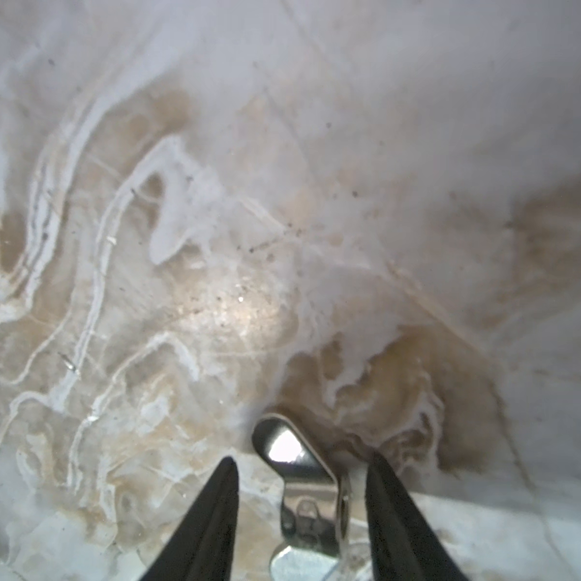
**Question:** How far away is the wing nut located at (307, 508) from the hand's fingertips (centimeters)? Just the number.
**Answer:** 0.8

